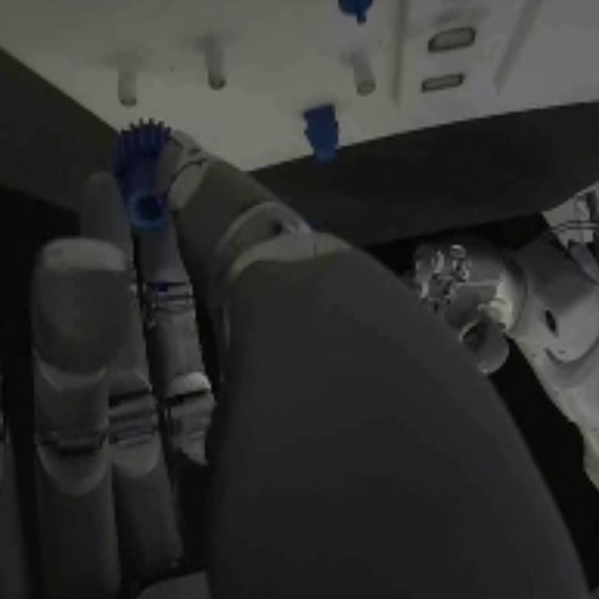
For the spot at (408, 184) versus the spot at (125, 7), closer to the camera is the spot at (125, 7).
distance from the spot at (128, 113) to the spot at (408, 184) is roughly 303 millimeters
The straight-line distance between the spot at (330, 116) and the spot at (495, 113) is 134 millimeters.
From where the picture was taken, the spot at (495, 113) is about 286 millimeters away.
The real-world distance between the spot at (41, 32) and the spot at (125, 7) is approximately 35 millimeters.
